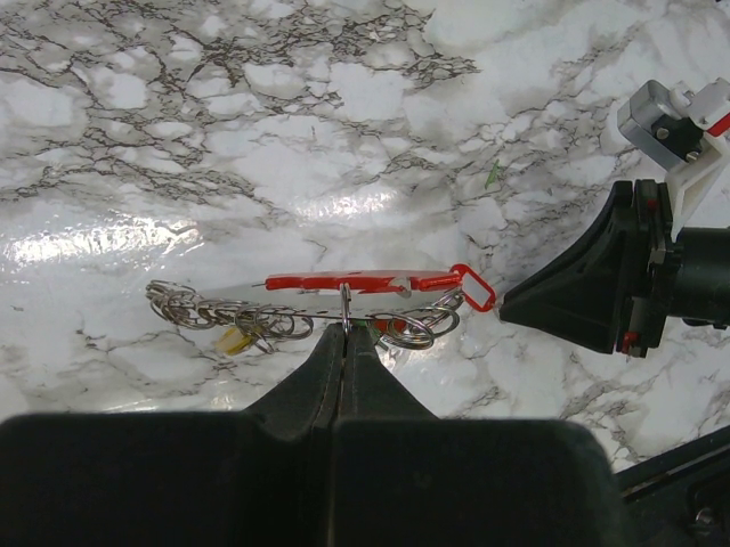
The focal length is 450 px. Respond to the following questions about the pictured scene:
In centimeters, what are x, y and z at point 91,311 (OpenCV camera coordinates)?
(-16.4, 1.9, 26.3)

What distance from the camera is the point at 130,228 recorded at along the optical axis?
26.9cm

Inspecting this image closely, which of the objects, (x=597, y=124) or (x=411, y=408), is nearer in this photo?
(x=411, y=408)

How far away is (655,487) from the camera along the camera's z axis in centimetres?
45.3

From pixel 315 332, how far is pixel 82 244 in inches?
5.99

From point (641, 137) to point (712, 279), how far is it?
91 mm

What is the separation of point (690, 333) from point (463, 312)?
0.926 feet

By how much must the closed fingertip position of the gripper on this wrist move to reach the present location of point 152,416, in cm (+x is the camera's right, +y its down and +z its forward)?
(-1.0, -0.8, -11.5)

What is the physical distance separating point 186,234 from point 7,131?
10.7cm

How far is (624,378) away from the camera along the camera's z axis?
428mm

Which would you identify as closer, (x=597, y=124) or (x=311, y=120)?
(x=311, y=120)

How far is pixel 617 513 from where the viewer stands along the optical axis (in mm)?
30

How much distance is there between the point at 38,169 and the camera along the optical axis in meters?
0.25

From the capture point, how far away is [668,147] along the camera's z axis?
230mm

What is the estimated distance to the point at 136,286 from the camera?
27.1 centimetres

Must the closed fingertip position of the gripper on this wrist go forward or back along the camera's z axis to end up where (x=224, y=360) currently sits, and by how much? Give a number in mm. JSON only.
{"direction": "forward", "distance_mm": 142}

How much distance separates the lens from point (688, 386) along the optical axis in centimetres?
46.3

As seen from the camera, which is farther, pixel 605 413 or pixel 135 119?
pixel 605 413

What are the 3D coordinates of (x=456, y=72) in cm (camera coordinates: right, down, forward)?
(7.0, -16.2, 34.9)

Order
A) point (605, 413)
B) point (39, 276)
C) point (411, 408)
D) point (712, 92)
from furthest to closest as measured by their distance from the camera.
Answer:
point (605, 413) > point (39, 276) > point (712, 92) > point (411, 408)

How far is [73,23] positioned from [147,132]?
7.0cm

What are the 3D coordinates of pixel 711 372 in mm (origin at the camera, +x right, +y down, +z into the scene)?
(370, 100, 476)

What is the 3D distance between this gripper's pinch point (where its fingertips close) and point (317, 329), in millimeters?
168

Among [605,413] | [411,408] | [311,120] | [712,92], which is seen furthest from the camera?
[605,413]

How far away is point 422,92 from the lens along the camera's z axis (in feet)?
1.11

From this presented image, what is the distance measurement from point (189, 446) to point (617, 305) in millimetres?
298

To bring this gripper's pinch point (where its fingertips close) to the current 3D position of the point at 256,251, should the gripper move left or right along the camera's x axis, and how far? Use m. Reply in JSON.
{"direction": "left", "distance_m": 0.068}
